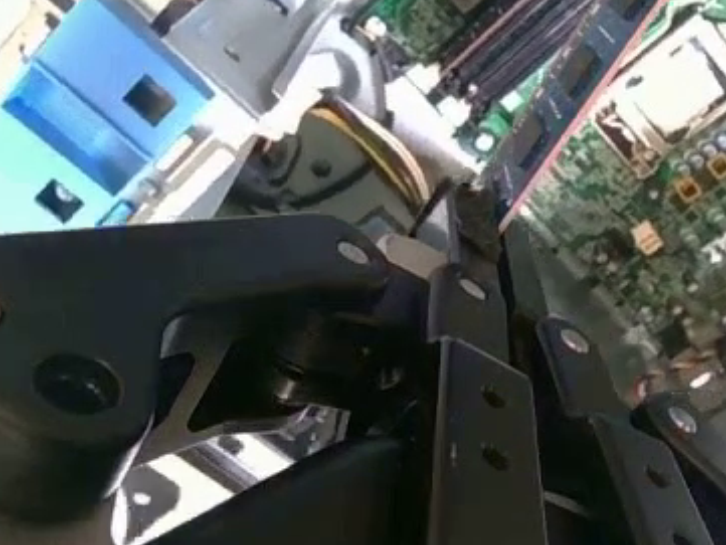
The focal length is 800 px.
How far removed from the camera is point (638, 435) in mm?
94

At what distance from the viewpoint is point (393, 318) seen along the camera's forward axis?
112 mm

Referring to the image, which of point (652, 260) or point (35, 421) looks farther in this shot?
point (652, 260)

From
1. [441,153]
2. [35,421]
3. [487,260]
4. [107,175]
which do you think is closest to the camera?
[35,421]

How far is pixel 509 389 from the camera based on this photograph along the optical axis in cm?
9.3

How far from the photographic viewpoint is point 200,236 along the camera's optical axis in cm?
9.9

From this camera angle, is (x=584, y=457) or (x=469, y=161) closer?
(x=584, y=457)

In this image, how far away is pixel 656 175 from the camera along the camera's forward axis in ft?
1.224

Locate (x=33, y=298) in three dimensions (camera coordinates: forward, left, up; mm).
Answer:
(78, 31, -2)

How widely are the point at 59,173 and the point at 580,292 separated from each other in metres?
0.272

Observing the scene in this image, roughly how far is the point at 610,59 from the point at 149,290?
3.70 inches

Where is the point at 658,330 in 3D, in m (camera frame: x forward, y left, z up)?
(0.416, -0.160, -0.032)

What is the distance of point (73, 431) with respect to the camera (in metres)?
0.068

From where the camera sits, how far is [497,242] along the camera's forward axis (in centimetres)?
14.2

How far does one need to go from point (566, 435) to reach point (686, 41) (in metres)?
0.291

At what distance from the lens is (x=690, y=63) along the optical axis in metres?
0.340

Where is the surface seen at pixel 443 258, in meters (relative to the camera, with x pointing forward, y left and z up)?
(0.131, -0.013, 0.002)

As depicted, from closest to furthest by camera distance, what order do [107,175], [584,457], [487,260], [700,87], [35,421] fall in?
[35,421] < [584,457] < [487,260] < [107,175] < [700,87]

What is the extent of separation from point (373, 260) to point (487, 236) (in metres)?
0.036

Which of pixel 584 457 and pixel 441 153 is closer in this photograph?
pixel 584 457

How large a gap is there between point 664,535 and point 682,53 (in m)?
0.309

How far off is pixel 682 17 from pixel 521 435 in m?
0.302

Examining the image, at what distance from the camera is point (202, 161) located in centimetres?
22.7
